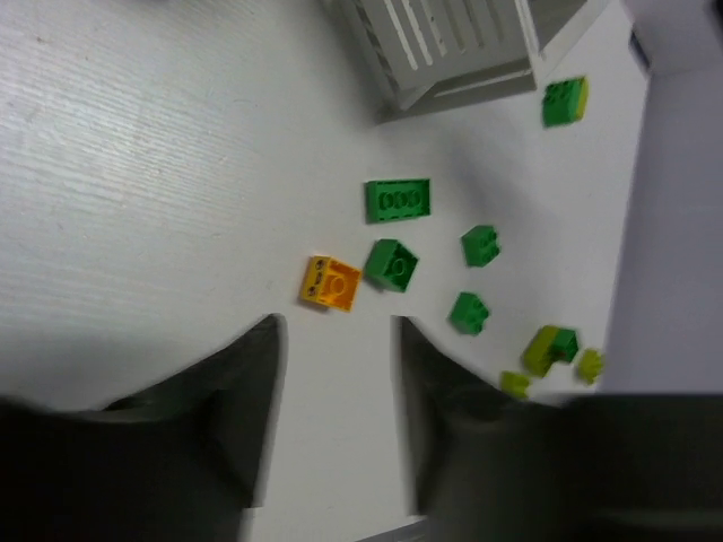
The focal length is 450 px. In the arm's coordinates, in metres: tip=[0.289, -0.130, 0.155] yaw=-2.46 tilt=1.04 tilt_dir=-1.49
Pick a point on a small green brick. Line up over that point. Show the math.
Small green brick: at (468, 315)
Going straight down, the gripper lands at: (172, 288)
Gap right in the image ~ 0.269 m
Gap up in the image ~ -0.046 m
Image right, in the arm's axes = (cos(yaw), sin(yaw)) = (cos(-2.46), sin(-2.46)) = (-0.777, -0.630)
Image up, in the arm's axes = (-sin(yaw), cos(yaw)) = (0.630, -0.777)
Move = gap right * image right + gap up * image up = 0.269 * (-0.777, -0.630) + (-0.046) * (0.630, -0.777) = (-0.238, -0.134) m
Target = tip + move = (0.289, -0.130) + (-0.238, -0.134) = (0.051, -0.264) m
Distance to move = sqrt((-0.238)**2 + (-0.134)**2) = 0.273 m
Lined up before the move (within 0.02 m)? 0.273 >= 0.02, so no
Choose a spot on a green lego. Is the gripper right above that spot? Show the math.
Green lego: at (392, 200)
Going straight down, the gripper lands at: (172, 288)
Gap right in the image ~ 0.170 m
Gap up in the image ~ 0.058 m
Image right, in the arm's axes = (cos(yaw), sin(yaw)) = (cos(-2.46), sin(-2.46)) = (-0.777, -0.630)
Image up, in the arm's axes = (-sin(yaw), cos(yaw)) = (0.630, -0.777)
Move = gap right * image right + gap up * image up = 0.170 * (-0.777, -0.630) + 0.058 * (0.630, -0.777) = (-0.096, -0.152) m
Target = tip + move = (0.289, -0.130) + (-0.096, -0.152) = (0.193, -0.282) m
Distance to move = sqrt((-0.096)**2 + (-0.152)**2) = 0.180 m
Lined up (within 0.02 m)? 0.180 >= 0.02, so no
